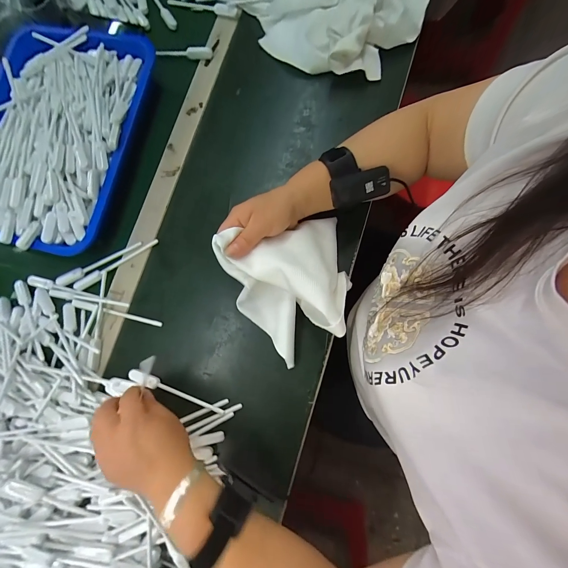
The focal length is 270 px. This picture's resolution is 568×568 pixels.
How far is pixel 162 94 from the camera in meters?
0.497

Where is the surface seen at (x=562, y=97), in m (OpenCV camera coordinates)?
(0.203, -0.136, 0.201)

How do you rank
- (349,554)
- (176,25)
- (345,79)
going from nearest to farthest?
1. (345,79)
2. (176,25)
3. (349,554)

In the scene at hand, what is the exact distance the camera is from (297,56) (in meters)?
0.423

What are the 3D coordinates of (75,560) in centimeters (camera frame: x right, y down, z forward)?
(-24.8, 33.0, 32.8)

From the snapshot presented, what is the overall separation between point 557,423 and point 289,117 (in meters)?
0.464

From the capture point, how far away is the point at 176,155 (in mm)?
441

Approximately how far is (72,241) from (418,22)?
63.3cm

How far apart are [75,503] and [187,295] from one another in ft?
0.940

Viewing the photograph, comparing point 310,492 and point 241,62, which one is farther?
point 310,492

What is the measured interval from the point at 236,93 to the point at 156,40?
0.672ft

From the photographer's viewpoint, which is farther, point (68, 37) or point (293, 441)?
point (68, 37)

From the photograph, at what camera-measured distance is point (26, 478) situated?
1.152 ft

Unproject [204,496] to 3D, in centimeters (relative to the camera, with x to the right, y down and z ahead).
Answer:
(-7.6, 20.3, 26.3)

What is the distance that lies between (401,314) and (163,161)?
419 mm

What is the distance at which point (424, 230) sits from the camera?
0.304 m

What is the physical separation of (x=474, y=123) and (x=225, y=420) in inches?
17.33

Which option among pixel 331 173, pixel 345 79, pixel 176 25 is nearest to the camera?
pixel 331 173

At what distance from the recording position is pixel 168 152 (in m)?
0.445

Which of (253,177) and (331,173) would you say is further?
(253,177)

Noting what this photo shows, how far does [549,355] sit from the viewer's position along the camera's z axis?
0.167 meters

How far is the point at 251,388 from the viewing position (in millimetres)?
371

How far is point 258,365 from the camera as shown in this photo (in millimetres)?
374
